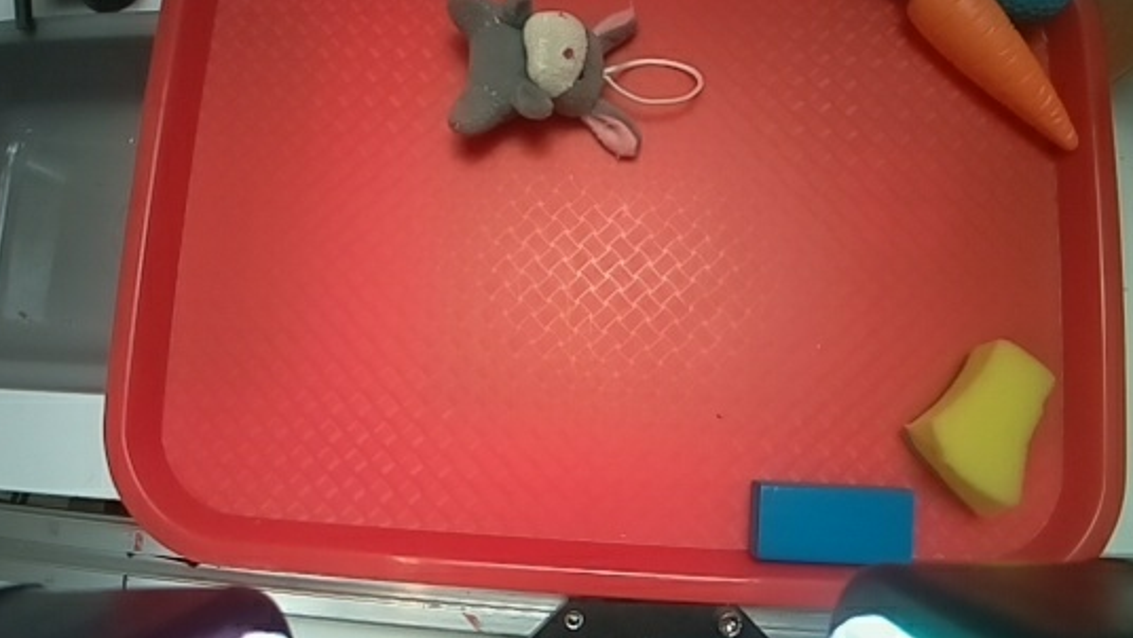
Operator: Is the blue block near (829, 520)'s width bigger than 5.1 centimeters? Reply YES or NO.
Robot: NO
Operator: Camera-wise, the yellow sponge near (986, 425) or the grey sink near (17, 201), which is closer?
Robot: yellow sponge
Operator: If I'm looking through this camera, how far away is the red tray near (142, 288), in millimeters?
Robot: 311
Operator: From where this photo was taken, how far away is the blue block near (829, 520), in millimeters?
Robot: 286
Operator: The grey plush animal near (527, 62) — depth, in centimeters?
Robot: 28.9
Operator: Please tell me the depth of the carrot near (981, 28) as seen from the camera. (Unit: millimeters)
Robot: 290
